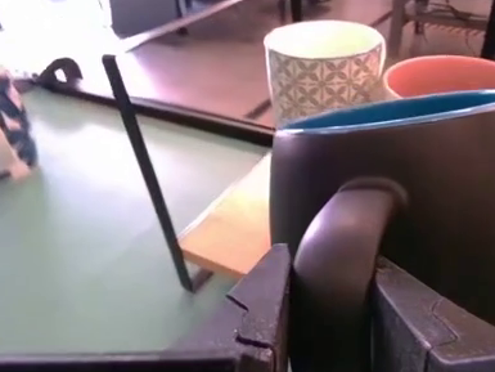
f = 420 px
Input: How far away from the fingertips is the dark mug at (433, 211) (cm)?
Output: 3.0
